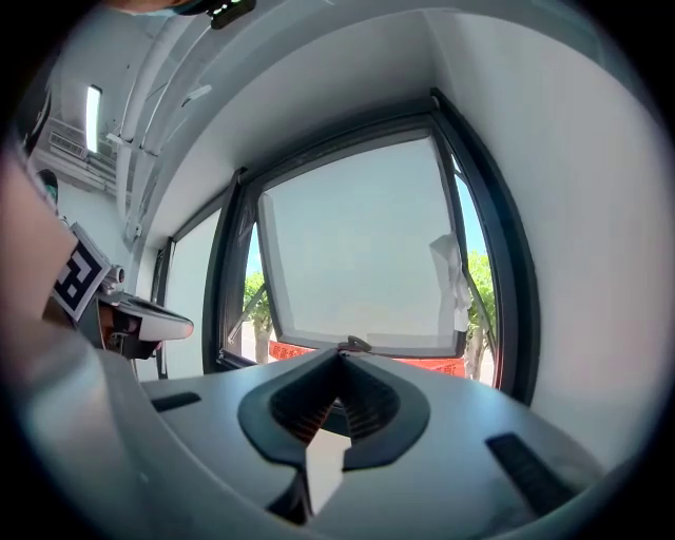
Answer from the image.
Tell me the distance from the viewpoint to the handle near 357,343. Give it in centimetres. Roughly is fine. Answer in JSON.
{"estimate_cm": 58}
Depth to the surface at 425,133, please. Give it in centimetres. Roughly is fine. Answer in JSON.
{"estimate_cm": 40}
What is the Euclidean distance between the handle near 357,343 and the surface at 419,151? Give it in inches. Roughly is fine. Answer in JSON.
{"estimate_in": 29}
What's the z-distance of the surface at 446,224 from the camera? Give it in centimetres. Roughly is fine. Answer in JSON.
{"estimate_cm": 44}
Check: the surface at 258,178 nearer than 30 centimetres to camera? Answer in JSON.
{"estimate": false}
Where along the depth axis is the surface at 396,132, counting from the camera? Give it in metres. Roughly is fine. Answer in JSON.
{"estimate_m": 0.40}
